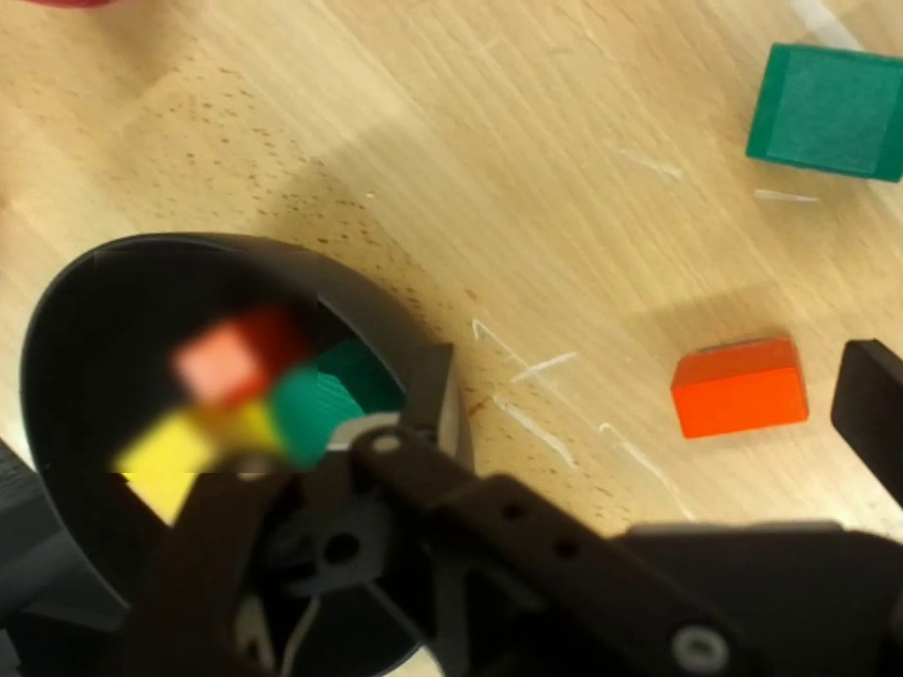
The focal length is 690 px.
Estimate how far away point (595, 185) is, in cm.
22.7
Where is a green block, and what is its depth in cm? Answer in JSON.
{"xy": [842, 104], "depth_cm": 17.3}
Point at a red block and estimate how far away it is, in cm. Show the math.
Location: (231, 363)
Opposite edges: (189, 391), (295, 324)
Apparent size = √((295 − 189)² + (391 − 324)²) = 125 px
True size ≈ 4.5 cm
Distance = focal length × true size / apparent size = 690 × 4.5 / 125 = 24.8 cm
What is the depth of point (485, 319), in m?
0.255
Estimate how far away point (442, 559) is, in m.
0.095
